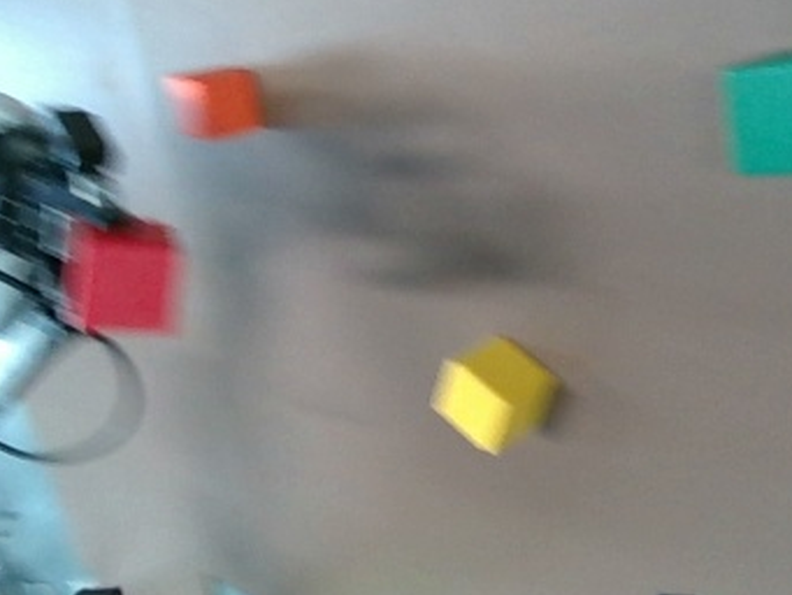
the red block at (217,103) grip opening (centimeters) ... 6.7
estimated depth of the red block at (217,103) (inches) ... 28.3
